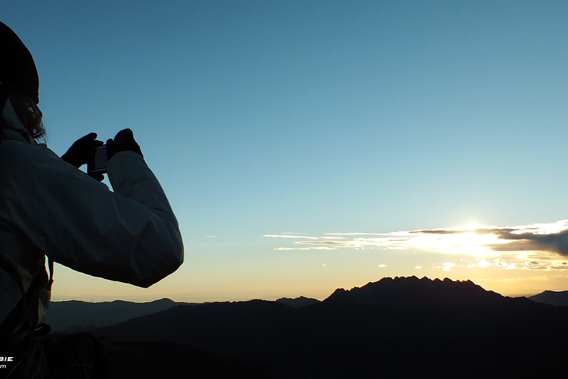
Is the width of the black glove at <84, 153> above 2 inches? Write 1 for yes and 0 for no. 1
Is the black glove at <84, 153> or the jacket sleeve at <86, 214> the nearer one? The jacket sleeve.
